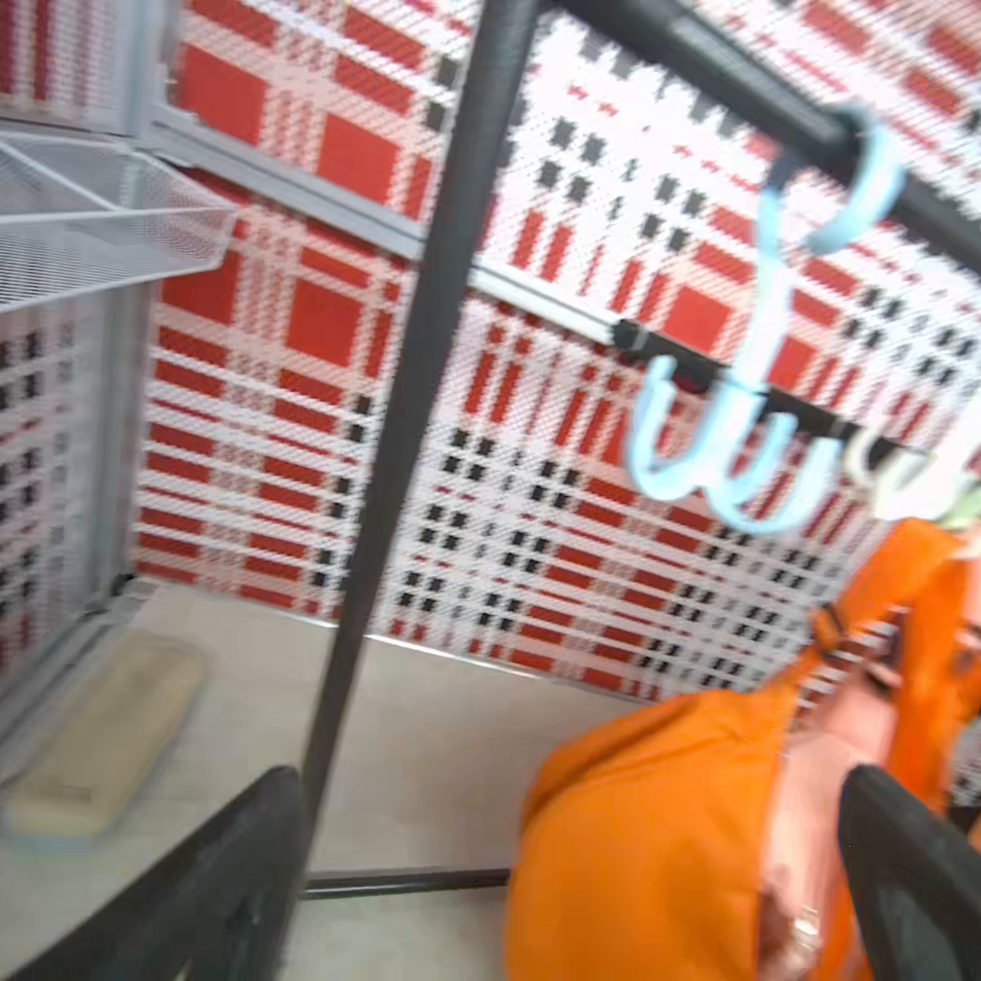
To bring the fingertips to the blue hook near (766, 338), the gripper must move 6.6 centimetres right, 4.6 centimetres up and 12.2 centimetres forward.
